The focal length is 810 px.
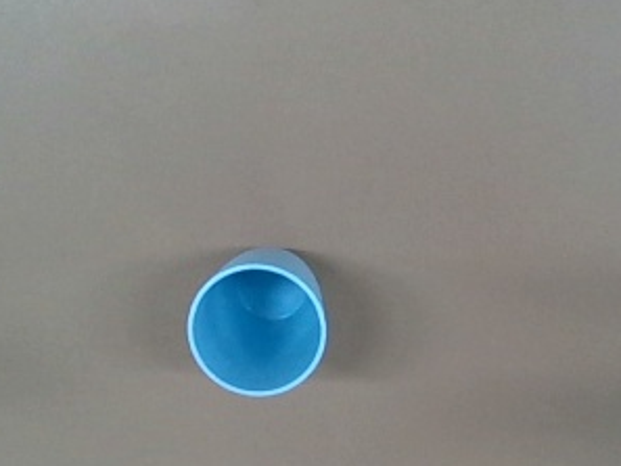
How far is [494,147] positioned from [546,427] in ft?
0.676

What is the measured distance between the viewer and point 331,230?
55.2 centimetres

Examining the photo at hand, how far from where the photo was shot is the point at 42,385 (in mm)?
589

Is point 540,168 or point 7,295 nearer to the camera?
point 540,168

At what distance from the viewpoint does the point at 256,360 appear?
19.86 inches

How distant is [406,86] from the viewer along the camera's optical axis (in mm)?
529

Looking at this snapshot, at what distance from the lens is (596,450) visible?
57.0 cm

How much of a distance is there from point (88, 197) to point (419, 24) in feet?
0.812

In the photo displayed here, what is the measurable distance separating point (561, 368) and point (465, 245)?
0.114m

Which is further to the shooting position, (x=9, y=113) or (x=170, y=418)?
(x=170, y=418)

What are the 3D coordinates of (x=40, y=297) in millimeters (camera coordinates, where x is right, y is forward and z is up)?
(-189, 576, -46)

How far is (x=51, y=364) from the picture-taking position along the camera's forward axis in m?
0.586

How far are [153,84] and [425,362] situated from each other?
0.264m

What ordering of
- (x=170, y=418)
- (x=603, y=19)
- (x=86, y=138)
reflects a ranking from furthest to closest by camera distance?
(x=170, y=418) → (x=86, y=138) → (x=603, y=19)

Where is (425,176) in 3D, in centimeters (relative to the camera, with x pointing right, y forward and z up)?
(7.7, 54.0, 3.7)

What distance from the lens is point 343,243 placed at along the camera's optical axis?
553 mm

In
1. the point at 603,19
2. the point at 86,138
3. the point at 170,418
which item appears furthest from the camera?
the point at 170,418

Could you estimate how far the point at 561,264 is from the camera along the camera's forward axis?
0.545 metres

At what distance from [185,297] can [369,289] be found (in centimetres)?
12.9

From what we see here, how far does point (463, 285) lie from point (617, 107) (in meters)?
0.153

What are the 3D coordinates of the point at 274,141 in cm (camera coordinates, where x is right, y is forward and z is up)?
(-2.3, 54.2, 6.0)

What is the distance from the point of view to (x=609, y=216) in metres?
0.536

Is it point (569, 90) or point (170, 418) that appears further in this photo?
point (170, 418)
